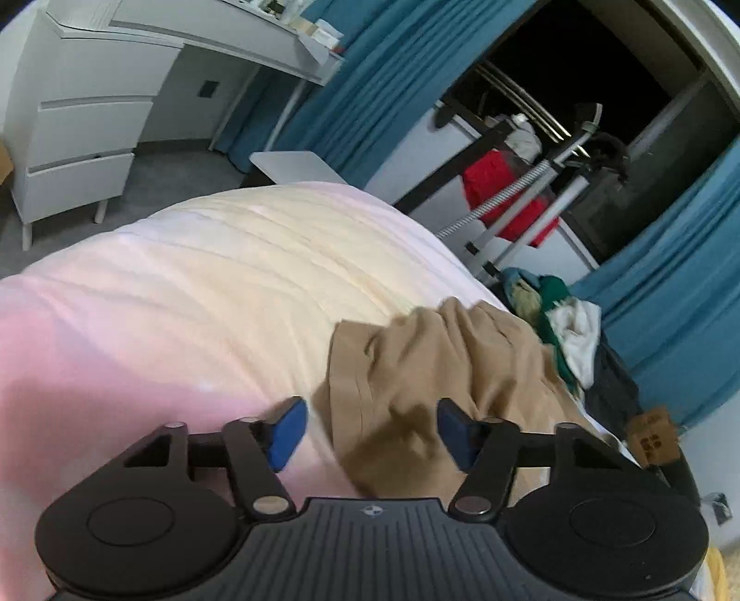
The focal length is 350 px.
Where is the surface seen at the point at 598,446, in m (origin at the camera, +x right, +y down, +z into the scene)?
(0.062, 0.034, 0.074)

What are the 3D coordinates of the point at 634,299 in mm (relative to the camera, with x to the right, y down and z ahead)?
(1236, -101, 1265)

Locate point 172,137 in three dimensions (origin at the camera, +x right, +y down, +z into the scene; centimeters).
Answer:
(-96.5, -88.7, 127.9)

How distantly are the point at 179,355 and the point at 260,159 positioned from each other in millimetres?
903

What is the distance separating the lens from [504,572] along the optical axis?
0.136ft

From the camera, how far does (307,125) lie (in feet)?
4.820

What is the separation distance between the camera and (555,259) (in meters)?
1.414

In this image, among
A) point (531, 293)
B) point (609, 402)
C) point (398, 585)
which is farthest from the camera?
point (531, 293)

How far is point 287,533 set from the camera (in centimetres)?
5.2

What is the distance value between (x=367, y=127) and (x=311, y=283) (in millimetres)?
1457

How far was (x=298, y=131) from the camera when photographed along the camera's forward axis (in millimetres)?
1483

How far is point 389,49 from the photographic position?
1226mm

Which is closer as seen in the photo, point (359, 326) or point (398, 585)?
point (398, 585)

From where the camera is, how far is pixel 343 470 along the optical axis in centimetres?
14.4

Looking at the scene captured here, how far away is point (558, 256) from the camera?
1.406 metres

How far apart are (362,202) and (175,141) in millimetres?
1569

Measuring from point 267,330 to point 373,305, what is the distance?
0.083m

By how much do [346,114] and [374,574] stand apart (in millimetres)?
1700

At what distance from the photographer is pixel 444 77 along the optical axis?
1202 mm

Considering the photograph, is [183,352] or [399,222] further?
[399,222]

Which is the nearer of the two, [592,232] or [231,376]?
[231,376]

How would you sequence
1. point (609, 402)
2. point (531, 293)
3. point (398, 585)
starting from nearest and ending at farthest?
point (398, 585), point (609, 402), point (531, 293)

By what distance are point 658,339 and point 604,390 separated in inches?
27.83
